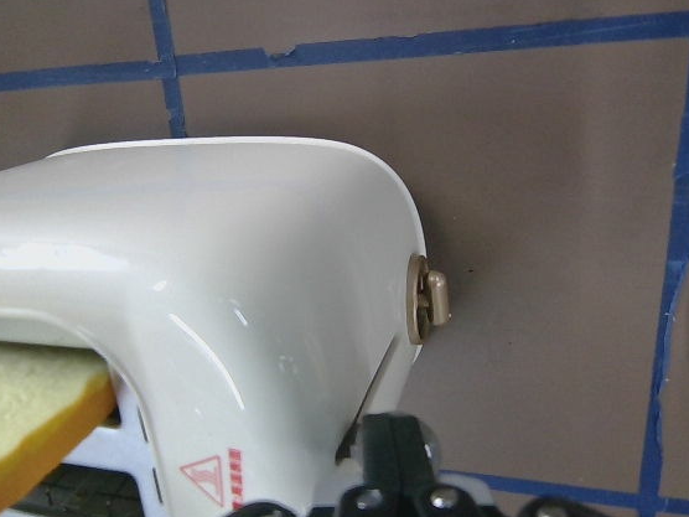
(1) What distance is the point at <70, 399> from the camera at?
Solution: 0.157 meters or so.
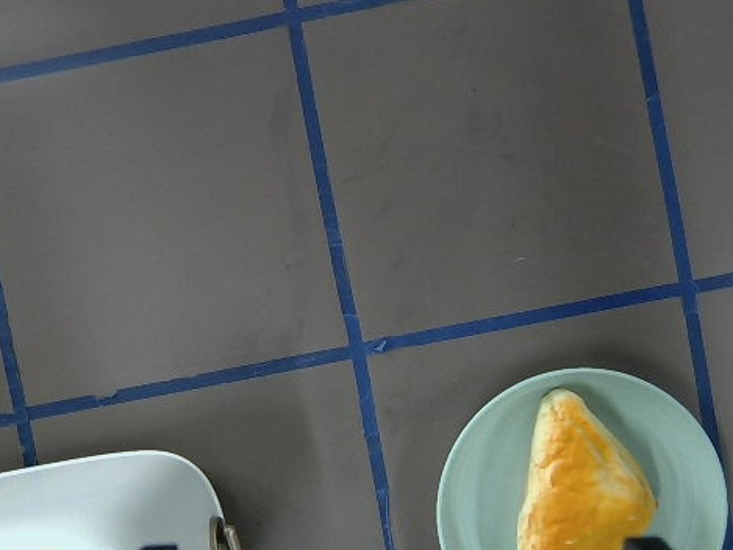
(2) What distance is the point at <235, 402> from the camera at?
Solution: 0.510 meters or so.
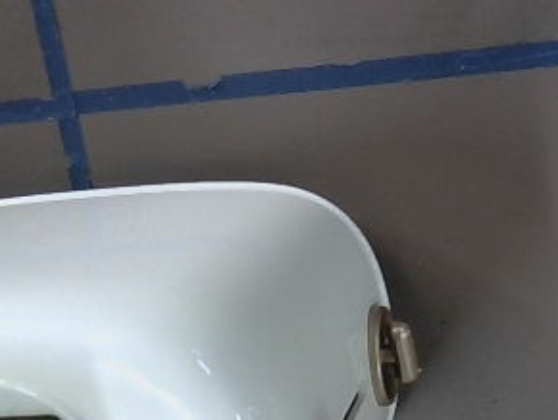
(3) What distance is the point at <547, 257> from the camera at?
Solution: 0.357 meters or so.
